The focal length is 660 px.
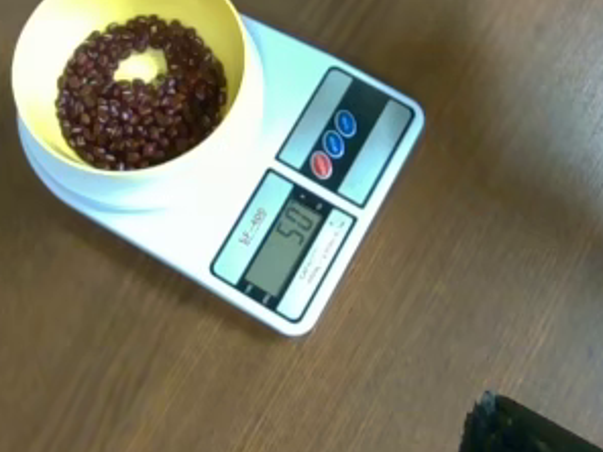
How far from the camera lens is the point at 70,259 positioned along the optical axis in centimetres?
37.1

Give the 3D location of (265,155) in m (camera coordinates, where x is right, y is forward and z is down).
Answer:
(-0.021, 0.372, -0.039)

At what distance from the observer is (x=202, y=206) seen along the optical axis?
36.1 cm

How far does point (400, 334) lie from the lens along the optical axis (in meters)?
0.375

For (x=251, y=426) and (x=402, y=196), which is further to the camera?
(x=402, y=196)

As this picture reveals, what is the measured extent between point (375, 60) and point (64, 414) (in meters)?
0.278

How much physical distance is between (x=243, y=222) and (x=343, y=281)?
65 mm

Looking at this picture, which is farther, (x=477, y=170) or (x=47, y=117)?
(x=477, y=170)

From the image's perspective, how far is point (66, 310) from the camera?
1.191 ft

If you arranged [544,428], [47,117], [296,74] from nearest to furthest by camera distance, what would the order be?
[544,428] → [47,117] → [296,74]

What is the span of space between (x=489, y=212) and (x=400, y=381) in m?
0.108

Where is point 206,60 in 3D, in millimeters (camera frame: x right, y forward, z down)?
(-53, 360, -92)

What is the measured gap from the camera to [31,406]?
347mm

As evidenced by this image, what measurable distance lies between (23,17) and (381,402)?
32.7cm

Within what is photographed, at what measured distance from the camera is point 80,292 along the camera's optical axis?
0.366 m

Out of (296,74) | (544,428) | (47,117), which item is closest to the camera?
(544,428)

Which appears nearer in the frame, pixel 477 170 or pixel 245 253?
pixel 245 253

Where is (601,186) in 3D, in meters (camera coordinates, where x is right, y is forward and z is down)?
(0.163, 0.407, -0.023)

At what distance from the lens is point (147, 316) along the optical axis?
366mm

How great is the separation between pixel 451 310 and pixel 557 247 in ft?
0.226

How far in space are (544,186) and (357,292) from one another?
0.402ft

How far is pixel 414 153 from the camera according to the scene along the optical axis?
40.4cm

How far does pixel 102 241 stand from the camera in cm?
37.5
